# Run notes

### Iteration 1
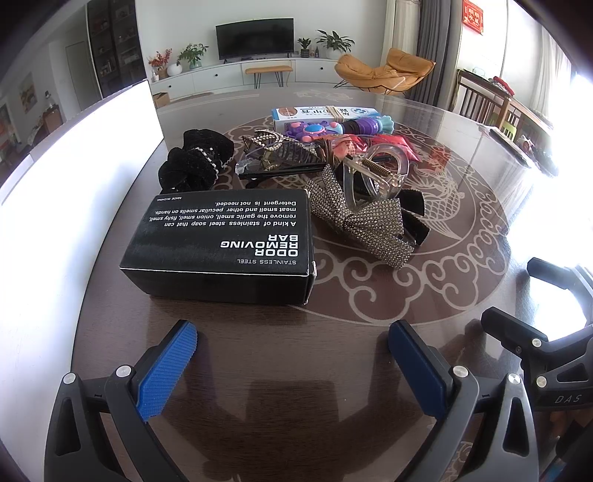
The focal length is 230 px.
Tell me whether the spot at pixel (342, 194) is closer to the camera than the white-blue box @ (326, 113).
Yes


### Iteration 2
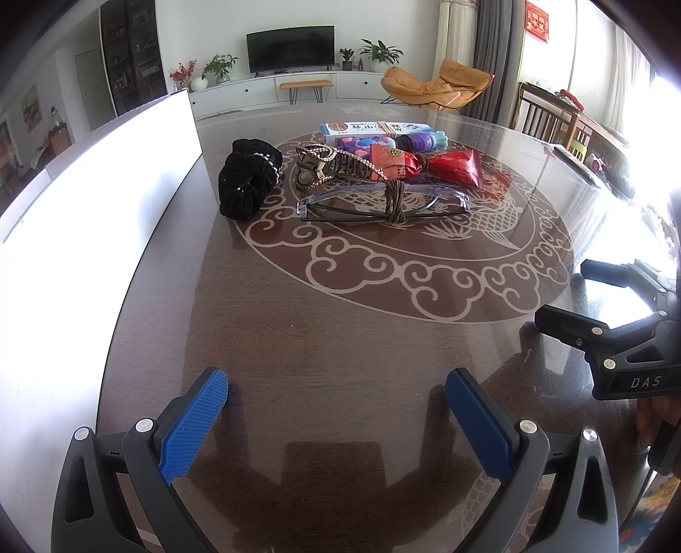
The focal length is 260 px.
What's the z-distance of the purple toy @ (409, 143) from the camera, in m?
0.240

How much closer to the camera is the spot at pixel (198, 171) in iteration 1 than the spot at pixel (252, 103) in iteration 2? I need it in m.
1.894


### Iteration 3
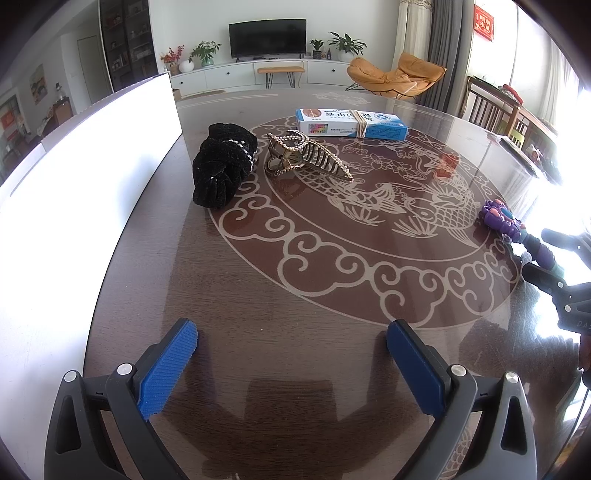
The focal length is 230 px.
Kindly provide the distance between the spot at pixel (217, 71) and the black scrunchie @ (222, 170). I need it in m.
2.797

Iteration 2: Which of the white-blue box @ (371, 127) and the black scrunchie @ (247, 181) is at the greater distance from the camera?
white-blue box

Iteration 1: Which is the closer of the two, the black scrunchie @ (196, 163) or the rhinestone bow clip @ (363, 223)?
rhinestone bow clip

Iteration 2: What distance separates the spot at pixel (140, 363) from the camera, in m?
0.119

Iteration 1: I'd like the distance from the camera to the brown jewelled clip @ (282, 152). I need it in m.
0.183

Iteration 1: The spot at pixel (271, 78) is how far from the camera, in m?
1.960

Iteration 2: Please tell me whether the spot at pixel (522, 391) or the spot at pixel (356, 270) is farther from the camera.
spot at pixel (356, 270)

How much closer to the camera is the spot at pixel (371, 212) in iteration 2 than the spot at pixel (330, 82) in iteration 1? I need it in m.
1.840

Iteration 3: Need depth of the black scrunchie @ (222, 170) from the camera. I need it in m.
0.153

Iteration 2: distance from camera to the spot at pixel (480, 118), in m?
1.795

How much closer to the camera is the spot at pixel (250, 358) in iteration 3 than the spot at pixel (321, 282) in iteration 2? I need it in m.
0.046

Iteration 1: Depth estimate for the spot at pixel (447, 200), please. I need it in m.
0.181

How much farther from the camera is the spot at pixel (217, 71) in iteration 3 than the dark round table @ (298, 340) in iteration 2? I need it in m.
1.748

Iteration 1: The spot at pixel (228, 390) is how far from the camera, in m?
0.097

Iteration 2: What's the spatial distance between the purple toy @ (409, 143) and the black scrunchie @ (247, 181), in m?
0.178

